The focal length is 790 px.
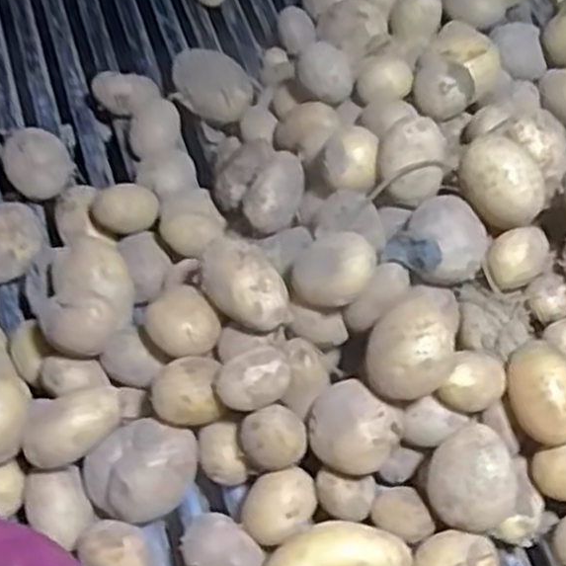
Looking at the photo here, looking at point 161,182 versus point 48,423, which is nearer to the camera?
point 48,423

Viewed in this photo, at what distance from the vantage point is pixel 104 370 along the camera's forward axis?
0.534 m

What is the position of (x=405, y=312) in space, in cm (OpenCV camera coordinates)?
(7.2, 1.8, 45.9)

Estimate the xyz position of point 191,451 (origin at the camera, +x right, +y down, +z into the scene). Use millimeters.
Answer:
(-57, 108, 501)

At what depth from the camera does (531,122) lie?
1.673ft

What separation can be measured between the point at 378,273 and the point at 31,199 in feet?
1.056

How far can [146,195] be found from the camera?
1.975 feet

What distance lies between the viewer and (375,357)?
1.504 ft

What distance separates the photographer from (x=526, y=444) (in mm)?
490

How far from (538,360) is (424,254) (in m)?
0.094

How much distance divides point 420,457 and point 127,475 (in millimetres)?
184

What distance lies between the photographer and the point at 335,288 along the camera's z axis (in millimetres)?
472

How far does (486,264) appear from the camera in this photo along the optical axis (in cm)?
49.5

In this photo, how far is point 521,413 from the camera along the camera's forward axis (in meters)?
0.462

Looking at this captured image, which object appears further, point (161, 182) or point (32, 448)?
point (161, 182)

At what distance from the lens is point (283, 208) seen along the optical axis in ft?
1.825

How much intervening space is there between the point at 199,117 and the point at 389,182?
236 millimetres

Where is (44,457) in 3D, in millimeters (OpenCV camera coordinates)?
(-144, 107, 489)

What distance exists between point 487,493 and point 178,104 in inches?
16.42

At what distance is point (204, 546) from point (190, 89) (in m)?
0.376
